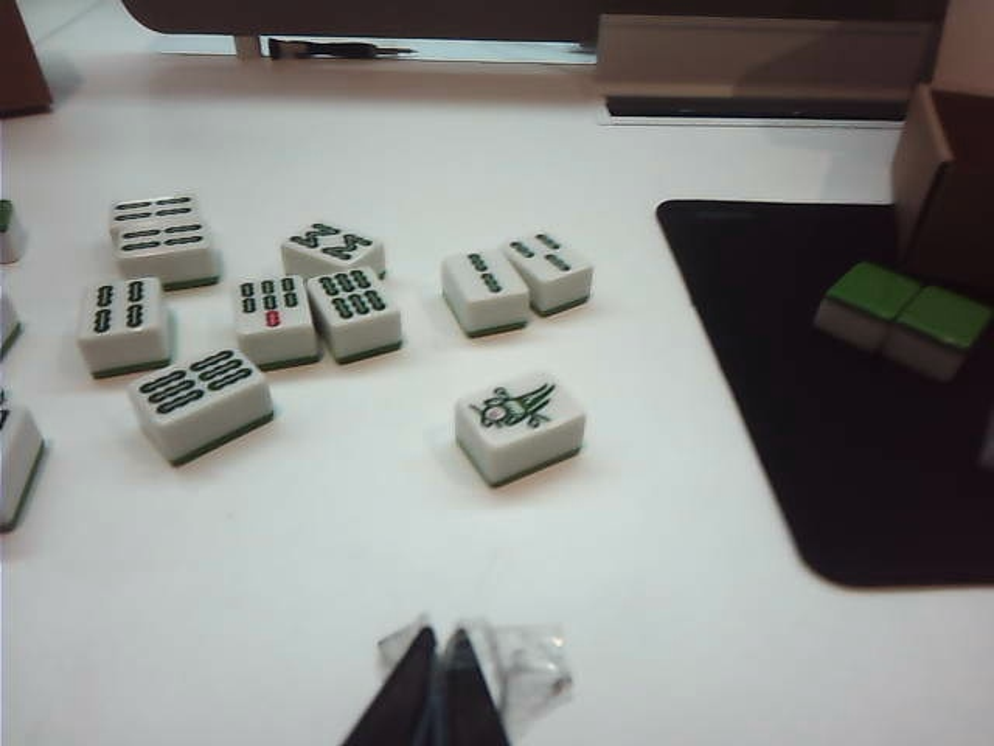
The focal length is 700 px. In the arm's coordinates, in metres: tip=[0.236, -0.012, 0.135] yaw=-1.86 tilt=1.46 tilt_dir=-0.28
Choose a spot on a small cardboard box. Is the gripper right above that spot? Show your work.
Small cardboard box: at (943, 159)
Spot straight below the gripper: below the image
Error right in the image ≈ 0.221 m
Error up in the image ≈ 0.301 m
Image right, in the arm's axes = (cos(yaw), sin(yaw)) = (cos(-1.86), sin(-1.86)) = (-0.285, -0.958)
Image up, in the arm's axes = (-sin(yaw), cos(yaw)) = (0.958, -0.285)
Move = error right * image right + error up * image up = 0.221 * (-0.285, -0.958) + 0.301 * (0.958, -0.285) = (0.225, -0.298) m
Goal = tip + move = (0.236, -0.012) + (0.225, -0.298) = (0.461, -0.310) m
Distance to move = sqrt(0.225^2 + (-0.298)^2) = 0.373 m
Lined up (within 0.02 m)? 0.373 >= 0.02, so no
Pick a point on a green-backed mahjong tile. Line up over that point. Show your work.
Green-backed mahjong tile: at (872, 288)
Spot straight below the gripper: below the image
Error right in the image ≈ 0.183 m
Error up in the image ≈ 0.257 m
Image right, in the arm's axes = (cos(yaw), sin(yaw)) = (cos(-1.86), sin(-1.86)) = (-0.285, -0.958)
Image up, in the arm's axes = (-sin(yaw), cos(yaw)) = (0.958, -0.285)
Move = error right * image right + error up * image up = 0.183 * (-0.285, -0.958) + 0.257 * (0.958, -0.285) = (0.194, -0.249) m
Goal = tip + move = (0.236, -0.012) + (0.194, -0.249) = (0.430, -0.261) m
Distance to move = sqrt(0.194^2 + (-0.249)^2) = 0.316 m
Lined up already (within 0.02 m)? 0.316 >= 0.02, so no
